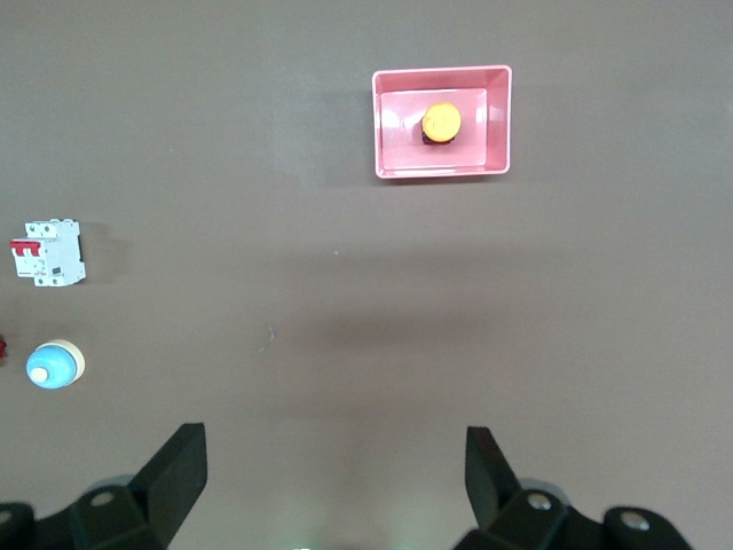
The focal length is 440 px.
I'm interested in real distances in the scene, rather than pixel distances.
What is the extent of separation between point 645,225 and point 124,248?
66.6 cm

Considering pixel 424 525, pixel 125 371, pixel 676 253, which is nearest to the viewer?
pixel 676 253

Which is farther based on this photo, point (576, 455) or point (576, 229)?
point (576, 455)

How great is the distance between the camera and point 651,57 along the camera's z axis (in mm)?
513

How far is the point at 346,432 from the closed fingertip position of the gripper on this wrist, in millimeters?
487

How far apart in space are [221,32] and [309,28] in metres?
0.10

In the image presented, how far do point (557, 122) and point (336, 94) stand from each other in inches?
10.54

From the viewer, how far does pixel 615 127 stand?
531mm

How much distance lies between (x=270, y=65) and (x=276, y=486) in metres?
0.57

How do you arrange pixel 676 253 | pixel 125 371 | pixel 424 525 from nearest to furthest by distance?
pixel 676 253, pixel 125 371, pixel 424 525

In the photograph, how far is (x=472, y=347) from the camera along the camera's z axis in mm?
594

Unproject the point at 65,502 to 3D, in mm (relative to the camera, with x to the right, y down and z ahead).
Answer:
(-453, 337, 655)

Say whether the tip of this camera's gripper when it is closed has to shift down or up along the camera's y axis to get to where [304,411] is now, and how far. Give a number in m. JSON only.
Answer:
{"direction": "down", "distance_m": 0.129}

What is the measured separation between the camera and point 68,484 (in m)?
0.65

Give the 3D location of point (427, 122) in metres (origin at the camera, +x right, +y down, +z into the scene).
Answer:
(0.060, -0.159, 0.454)

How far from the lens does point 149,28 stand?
51.2 cm

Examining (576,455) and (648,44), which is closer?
(648,44)

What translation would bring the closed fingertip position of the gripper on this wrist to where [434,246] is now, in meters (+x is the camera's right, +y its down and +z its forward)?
(0.094, -0.098, 0.402)

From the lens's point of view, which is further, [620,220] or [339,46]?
[620,220]

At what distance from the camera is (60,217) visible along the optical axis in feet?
1.84

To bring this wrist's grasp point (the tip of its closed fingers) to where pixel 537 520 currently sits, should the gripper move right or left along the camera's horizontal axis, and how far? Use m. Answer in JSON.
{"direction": "right", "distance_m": 0.048}

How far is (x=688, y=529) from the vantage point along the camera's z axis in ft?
2.13

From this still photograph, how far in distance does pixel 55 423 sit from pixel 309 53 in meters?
0.61

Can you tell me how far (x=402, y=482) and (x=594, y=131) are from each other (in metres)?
0.54

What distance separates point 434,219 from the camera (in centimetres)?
55.8

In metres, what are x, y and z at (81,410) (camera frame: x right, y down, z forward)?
(-0.407, 0.190, 0.621)

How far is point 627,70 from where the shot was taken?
0.52m
